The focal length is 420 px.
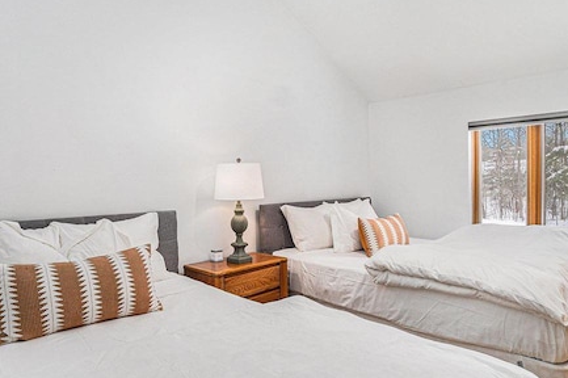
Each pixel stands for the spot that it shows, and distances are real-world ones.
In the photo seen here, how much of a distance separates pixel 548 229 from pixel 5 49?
336 centimetres

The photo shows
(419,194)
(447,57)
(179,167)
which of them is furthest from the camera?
(419,194)

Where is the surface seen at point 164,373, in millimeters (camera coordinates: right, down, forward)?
(-351, 541, 1211)

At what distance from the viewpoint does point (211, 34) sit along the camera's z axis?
3.13m

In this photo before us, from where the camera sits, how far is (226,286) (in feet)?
8.86

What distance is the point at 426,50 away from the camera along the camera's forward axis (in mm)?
3529

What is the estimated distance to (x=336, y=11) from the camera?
3.52 m

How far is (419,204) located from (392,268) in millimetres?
1875

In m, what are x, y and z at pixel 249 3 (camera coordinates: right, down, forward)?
(-0.28, -1.52, 3.40)

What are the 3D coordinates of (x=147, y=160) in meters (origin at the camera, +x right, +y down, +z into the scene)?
(-0.91, -0.19, 2.74)

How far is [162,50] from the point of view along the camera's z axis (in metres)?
2.82

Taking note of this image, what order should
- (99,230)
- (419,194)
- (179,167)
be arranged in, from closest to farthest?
1. (99,230)
2. (179,167)
3. (419,194)

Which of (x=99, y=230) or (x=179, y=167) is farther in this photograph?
(x=179, y=167)

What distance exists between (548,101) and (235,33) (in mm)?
2520

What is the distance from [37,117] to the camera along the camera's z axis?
2.25 meters

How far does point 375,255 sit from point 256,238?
1172 mm

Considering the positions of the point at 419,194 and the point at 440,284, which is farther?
the point at 419,194

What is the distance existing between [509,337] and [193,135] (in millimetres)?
2279

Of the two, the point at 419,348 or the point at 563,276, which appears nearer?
the point at 419,348

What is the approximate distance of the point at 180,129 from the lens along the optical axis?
2926mm

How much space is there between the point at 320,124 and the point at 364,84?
71 centimetres

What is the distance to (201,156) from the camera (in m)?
3.05

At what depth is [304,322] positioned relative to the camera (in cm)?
160
